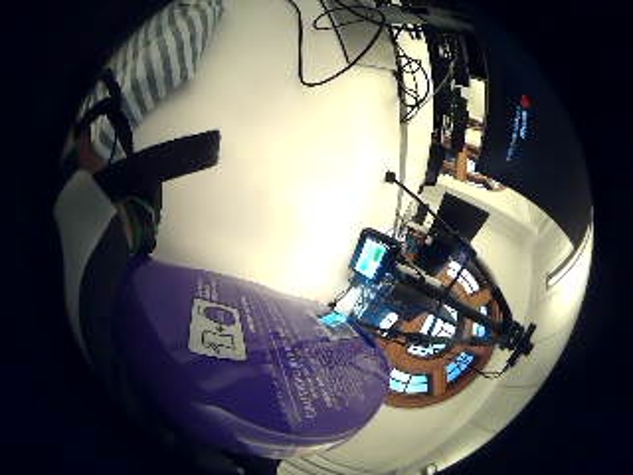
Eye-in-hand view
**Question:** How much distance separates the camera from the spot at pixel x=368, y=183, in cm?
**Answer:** about 32.2 cm

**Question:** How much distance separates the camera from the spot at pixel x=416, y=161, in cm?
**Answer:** about 55.8 cm

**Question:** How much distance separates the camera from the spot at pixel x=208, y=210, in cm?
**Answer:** about 11.7 cm

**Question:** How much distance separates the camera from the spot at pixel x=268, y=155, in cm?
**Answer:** about 13.9 cm

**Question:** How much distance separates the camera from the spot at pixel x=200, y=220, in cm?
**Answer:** about 11.4 cm

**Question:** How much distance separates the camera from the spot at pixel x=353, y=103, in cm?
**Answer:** about 18.9 cm

